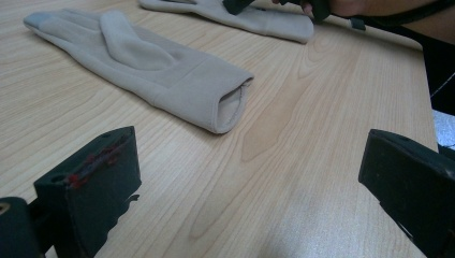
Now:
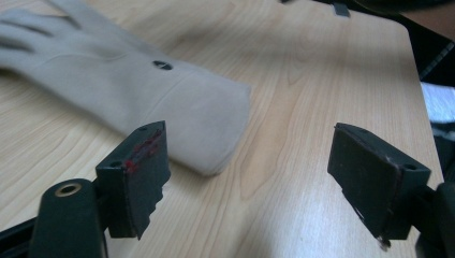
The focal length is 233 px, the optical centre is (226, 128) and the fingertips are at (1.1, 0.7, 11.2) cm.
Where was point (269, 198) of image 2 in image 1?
[268, 163]
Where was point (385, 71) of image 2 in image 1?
[394, 77]
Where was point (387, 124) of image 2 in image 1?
[390, 119]
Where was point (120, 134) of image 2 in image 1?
[142, 98]
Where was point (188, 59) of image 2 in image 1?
[208, 49]
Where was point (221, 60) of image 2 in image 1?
[238, 53]
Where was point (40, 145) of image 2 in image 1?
[72, 99]
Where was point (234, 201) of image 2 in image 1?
[234, 161]
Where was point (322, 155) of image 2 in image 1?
[322, 137]
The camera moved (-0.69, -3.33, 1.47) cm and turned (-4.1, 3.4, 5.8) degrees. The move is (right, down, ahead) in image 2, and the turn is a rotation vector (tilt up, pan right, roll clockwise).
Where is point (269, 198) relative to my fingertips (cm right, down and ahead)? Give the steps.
Same point in image 1: (268, 163)
Lens distortion: small
Corrected for the turn = (268, 163) rotated by (4.1, -3.4, -5.8) degrees = (256, 142)
Parallax in y = 142 − 198 = -56 px
Pixels from centre = 142 − 128 = 14 px
Depth = (focal length × move down − pixels from centre × move ahead) / parallax = (233 × (-3.33) − 14 × 1.47) / (-56) = (-775.89 − 20.58) / (-56) = -796.47 / (-56) = 14.2 cm
Right of the camera = (x − centre x) × depth / focal length = (269 − 226) × 14.2 / 233 = 2.6 cm
Down from the camera = (y − centre y) × depth / focal length = (198 − 128) × 14.2 / 233 = 4.3 cm
From the fingertips = (right, down, depth) − fingertips = (2.6, 4.3, 14.2) − (1.1, 0.7, 11.2) = (1.5, 3.6, 3.0) cm
Would the fingertips close on that exact spot? no
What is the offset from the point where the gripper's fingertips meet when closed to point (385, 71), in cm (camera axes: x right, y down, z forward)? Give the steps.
Same point in image 1: (394, 77)
Lens distortion: small
Corrected for the turn = (394, 77) rotated by (4.1, -3.4, -5.8) degrees = (370, 46)
Parallax in y = 46 − 71 = -25 px
Pixels from centre = 46 − 128 = -82 px
Depth = (focal length × move down − pixels from centre × move ahead) / parallax = (233 × (-3.33) − (-82) × 1.47) / (-25) = (-775.89 − (-120.54)) / (-25) = -655.35 / (-25) = 26.2 cm
Right of the camera ≈ 18.1 cm
Down from the camera ≈ -6.5 cm
From the fingertips = (right, down, depth) − fingertips = (18.1, -6.5, 26.2) − (1.1, 0.7, 11.2) = (17.0, -7.2, 15.0) cm
Would the fingertips close on that exact spot? no
